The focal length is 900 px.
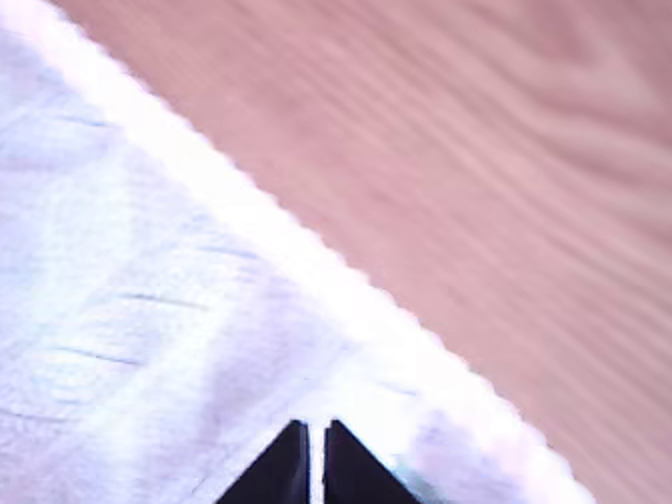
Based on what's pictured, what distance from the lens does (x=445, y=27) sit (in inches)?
8.61

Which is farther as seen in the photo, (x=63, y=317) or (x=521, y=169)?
(x=521, y=169)

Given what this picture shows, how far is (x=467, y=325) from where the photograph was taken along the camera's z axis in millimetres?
192

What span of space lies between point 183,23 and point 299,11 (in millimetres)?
28

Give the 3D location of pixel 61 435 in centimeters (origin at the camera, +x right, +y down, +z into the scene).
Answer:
(-5.2, 3.4, 16.9)

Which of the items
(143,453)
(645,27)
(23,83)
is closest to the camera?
(143,453)

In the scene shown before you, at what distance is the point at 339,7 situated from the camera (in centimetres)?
21.9

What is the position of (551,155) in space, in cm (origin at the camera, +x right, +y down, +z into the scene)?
(4.9, -2.2, 20.8)

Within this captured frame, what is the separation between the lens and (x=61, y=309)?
6.91 inches

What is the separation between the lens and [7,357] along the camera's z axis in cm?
17.1

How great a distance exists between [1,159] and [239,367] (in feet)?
0.218

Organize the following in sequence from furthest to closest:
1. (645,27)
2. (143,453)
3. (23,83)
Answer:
(645,27) → (23,83) → (143,453)

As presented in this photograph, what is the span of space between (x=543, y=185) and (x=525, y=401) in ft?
0.163

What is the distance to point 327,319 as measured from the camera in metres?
0.187

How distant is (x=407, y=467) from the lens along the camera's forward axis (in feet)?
0.588

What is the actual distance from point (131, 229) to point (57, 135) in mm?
28

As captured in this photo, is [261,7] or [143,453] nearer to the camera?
[143,453]

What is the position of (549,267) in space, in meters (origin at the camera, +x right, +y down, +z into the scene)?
(0.046, 0.003, 0.198)

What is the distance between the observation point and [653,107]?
0.705ft

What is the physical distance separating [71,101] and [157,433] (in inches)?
2.98

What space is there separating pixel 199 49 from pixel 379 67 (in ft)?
0.139

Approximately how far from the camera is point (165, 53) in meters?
0.210

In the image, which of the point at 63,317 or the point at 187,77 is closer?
the point at 63,317
